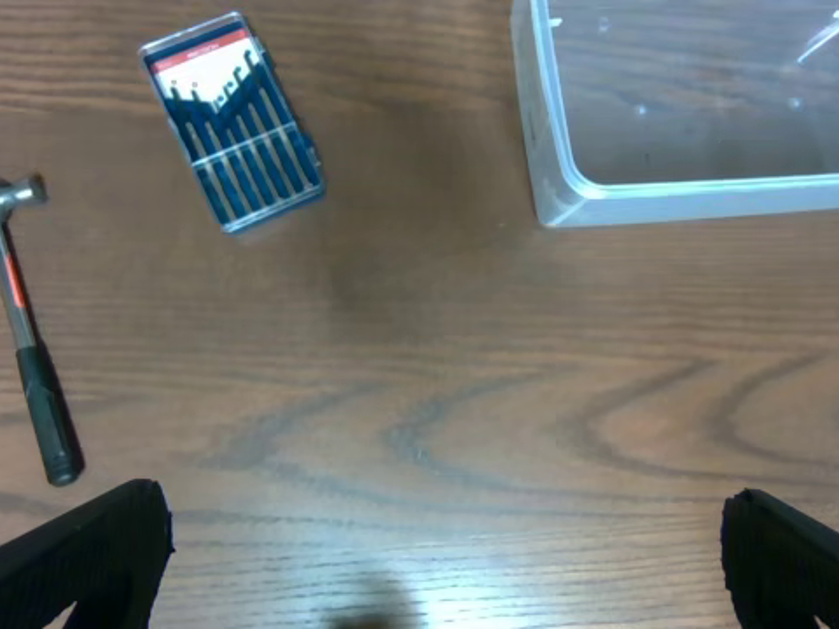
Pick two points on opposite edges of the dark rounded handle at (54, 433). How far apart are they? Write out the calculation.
Real size ≈ 8.1 cm
Edges: (30, 348), (68, 483)
Apparent size = √((68 - 30)² + (483 - 348)²) = 140 px
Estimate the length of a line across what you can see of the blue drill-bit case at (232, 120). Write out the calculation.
Real size ≈ 7.0 cm
Edges: (182, 145), (283, 96)
Apparent size = √((283 - 182)² + (145 - 96)²) = 112 px
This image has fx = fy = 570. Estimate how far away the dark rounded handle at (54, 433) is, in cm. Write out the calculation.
Distance = focal length · real size / apparent size = 570 · 8.1 / 140 = 33.0 cm
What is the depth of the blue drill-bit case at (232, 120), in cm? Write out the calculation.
Distance = focal length · real size / apparent size = 570 · 7.0 / 112 = 35.6 cm
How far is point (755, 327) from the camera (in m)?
0.384
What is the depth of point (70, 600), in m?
0.073
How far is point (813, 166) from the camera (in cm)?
40.6
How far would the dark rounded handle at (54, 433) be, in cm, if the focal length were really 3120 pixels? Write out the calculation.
Distance = focal length · real size / apparent size = 3120 · 8.1 / 140 = 180.5 cm
